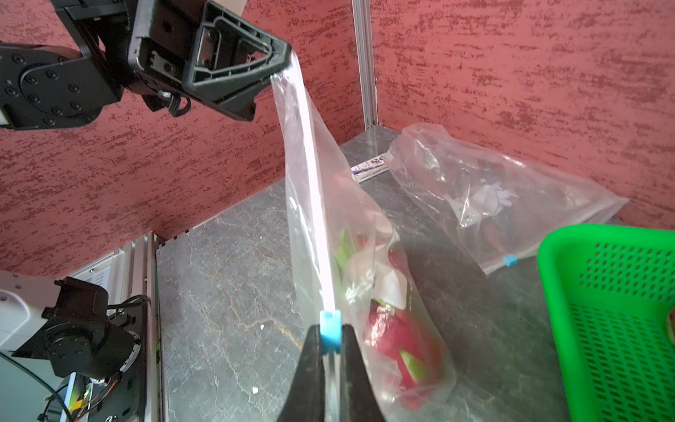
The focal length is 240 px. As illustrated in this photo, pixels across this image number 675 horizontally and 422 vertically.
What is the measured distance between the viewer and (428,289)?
0.372 m

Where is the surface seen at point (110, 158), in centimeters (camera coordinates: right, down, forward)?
(-48.0, -9.7, 50.7)

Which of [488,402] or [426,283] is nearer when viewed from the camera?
[488,402]

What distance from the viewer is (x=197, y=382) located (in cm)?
34.6

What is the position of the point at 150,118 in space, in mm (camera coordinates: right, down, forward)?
(-396, -177, 512)

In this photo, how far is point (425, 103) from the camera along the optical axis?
2.041 feet

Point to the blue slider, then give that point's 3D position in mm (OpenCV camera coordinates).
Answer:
[331, 329], at (-1, 42, 87)

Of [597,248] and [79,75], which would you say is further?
[597,248]

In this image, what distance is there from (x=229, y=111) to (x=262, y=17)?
17.96 inches

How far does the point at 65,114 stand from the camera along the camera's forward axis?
0.205 meters

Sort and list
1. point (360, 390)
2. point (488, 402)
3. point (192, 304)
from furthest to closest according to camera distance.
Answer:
point (192, 304) → point (488, 402) → point (360, 390)

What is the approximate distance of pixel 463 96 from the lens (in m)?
0.526

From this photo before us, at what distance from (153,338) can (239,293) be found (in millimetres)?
153

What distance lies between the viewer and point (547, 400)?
26.2 cm

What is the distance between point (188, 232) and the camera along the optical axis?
58.8cm

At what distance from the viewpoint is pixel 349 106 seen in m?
0.774

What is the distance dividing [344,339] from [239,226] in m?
0.535

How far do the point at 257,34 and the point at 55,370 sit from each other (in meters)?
0.434
